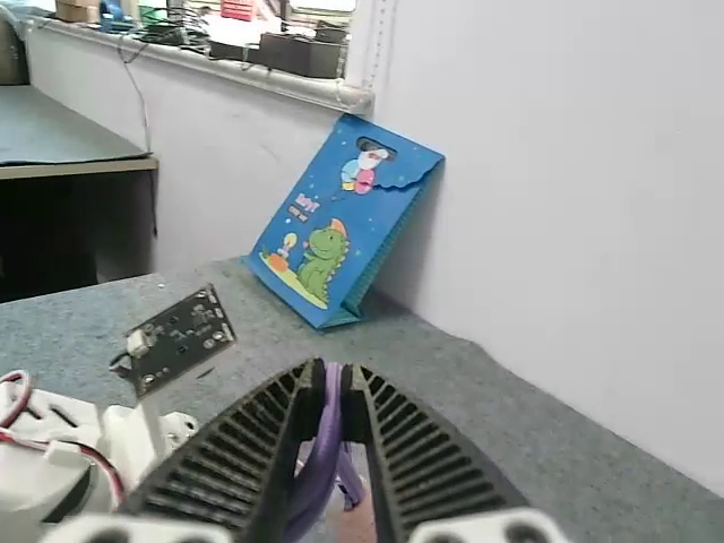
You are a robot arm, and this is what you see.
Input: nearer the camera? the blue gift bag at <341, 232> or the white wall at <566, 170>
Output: white wall
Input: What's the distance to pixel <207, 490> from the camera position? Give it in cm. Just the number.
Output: 8.2
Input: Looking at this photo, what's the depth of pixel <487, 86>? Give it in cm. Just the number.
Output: 61.0
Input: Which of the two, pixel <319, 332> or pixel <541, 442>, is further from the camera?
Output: pixel <319, 332>
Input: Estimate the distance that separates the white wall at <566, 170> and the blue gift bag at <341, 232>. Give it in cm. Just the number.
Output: 29.5
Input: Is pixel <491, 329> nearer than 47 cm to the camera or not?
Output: No.
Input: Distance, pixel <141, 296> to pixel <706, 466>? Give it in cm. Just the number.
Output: 65.8
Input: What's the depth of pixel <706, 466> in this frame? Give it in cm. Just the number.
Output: 48.3
